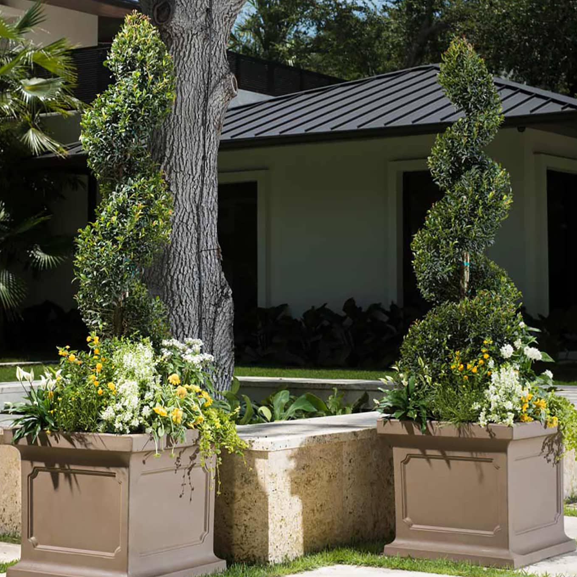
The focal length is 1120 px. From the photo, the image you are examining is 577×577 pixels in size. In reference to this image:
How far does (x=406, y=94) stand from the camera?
16183 mm

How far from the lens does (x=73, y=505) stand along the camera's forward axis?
16.9 feet

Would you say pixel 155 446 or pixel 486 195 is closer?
pixel 155 446

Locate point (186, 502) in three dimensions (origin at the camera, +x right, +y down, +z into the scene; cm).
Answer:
(-48, 101, 527)

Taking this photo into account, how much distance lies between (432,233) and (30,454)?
2.46 meters

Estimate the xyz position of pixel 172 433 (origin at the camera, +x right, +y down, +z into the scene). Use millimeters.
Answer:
(-534, 666, 5142)

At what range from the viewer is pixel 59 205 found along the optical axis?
1981 cm

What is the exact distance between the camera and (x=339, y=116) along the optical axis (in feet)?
50.7

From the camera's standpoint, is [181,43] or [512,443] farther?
[181,43]

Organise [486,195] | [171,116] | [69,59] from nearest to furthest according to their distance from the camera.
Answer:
[486,195], [171,116], [69,59]

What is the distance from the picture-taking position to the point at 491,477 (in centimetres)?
558

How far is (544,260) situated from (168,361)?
1033 cm

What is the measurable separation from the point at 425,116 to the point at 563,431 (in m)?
8.75

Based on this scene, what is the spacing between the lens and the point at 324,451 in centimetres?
594

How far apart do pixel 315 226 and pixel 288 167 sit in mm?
1041

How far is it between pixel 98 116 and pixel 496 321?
2366 millimetres

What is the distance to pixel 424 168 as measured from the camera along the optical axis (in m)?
15.6

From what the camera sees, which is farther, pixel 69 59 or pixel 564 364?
pixel 69 59

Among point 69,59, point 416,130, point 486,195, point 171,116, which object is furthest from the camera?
point 69,59

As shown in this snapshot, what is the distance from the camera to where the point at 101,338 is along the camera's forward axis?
6.57 m

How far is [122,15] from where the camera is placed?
24129 millimetres

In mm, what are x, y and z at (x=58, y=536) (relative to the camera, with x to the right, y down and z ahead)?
(-1069, 1154, 5210)

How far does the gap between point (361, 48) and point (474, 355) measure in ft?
107
